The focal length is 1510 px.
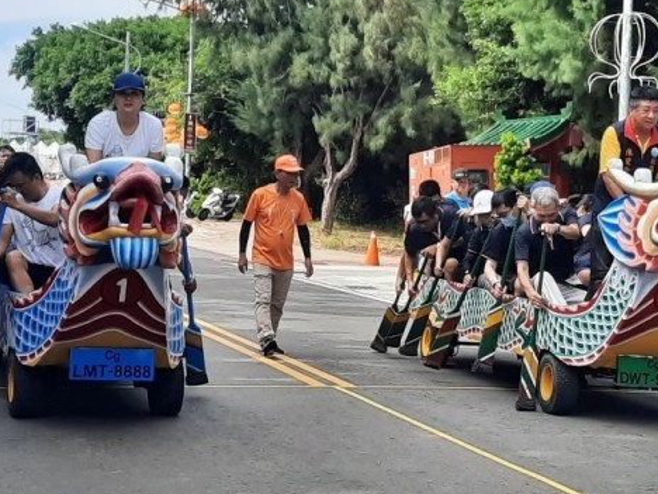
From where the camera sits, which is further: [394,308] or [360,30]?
[360,30]

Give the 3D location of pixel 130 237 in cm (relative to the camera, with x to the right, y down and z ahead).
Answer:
(-126, -6, 968)

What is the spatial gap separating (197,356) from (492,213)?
3.66 metres

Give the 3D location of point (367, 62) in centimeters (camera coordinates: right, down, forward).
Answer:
(109, -521, 4275)

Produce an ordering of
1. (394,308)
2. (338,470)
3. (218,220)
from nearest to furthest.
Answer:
(338,470) → (394,308) → (218,220)

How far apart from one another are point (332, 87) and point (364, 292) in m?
19.1

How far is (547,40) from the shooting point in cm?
2953

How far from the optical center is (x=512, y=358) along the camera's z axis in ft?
50.6

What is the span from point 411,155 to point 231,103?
36.6 feet

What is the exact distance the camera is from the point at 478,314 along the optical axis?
1369cm

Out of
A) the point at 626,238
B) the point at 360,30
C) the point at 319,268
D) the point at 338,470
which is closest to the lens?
the point at 338,470

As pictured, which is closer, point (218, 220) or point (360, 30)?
point (360, 30)

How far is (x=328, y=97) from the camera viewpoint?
147 feet

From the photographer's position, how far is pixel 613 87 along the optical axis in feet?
96.5

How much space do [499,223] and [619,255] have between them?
2.86 metres

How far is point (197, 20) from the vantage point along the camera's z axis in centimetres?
4799

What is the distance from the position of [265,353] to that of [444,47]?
22540 mm

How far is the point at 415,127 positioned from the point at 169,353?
3367cm

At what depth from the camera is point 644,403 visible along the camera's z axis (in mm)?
12426

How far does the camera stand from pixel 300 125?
46.7 m

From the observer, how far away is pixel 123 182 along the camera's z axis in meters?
9.66

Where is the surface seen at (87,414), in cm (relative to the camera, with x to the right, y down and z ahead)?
(-171, 119, 1081)

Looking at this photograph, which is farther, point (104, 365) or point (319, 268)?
point (319, 268)
